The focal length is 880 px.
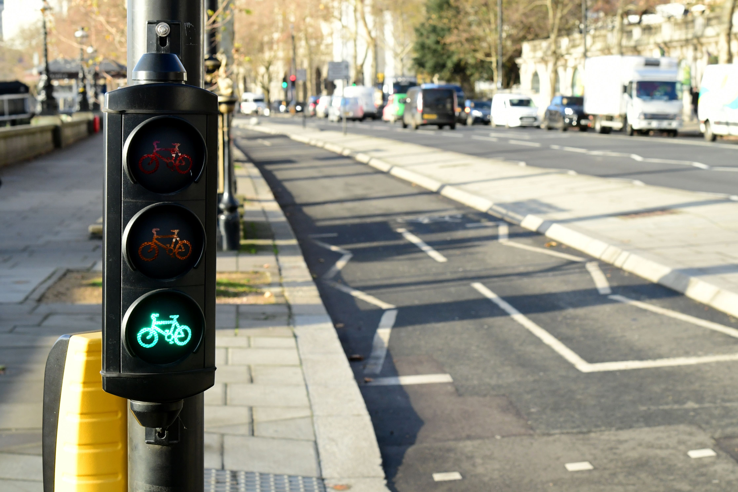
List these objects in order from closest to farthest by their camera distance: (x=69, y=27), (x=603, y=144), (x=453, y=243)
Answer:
1. (x=453, y=243)
2. (x=603, y=144)
3. (x=69, y=27)

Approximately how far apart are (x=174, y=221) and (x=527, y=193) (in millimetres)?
14842

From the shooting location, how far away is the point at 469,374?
6512 mm

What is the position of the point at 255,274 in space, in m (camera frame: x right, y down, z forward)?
(-1.25, 0.31, 9.73)

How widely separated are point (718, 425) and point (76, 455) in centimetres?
397

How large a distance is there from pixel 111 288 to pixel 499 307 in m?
6.62

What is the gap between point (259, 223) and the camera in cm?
1360

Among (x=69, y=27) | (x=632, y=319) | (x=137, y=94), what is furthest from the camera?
(x=69, y=27)

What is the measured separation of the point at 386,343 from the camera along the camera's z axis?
7.43 metres

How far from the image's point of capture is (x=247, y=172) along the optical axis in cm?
2316

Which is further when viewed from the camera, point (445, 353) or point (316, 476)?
point (445, 353)

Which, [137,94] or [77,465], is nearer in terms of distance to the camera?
[137,94]

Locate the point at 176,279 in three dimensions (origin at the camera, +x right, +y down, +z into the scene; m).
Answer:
(-0.48, 0.08, 2.17)

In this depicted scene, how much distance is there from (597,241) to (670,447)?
6293mm

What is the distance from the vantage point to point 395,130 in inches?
1789

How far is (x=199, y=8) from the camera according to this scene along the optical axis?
2461mm

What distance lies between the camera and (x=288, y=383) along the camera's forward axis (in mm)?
5965

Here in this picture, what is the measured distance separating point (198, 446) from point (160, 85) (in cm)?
101

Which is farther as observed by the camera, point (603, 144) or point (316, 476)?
point (603, 144)

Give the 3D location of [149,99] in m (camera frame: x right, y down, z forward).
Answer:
(-0.53, -0.36, 2.13)

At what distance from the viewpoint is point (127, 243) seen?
214 cm

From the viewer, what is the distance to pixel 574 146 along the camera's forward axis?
2991 cm

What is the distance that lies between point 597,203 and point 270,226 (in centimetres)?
546
